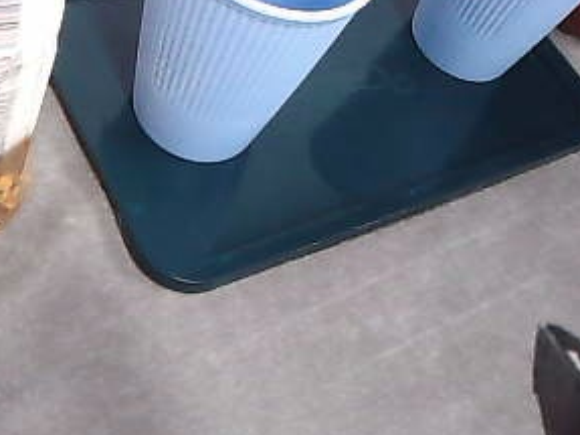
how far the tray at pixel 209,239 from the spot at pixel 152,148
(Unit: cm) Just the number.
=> 4.7
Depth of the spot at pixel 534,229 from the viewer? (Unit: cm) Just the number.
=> 43.1
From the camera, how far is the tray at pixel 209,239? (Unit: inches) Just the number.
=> 14.4
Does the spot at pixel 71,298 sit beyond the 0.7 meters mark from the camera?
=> no
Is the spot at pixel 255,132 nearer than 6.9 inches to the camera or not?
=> no
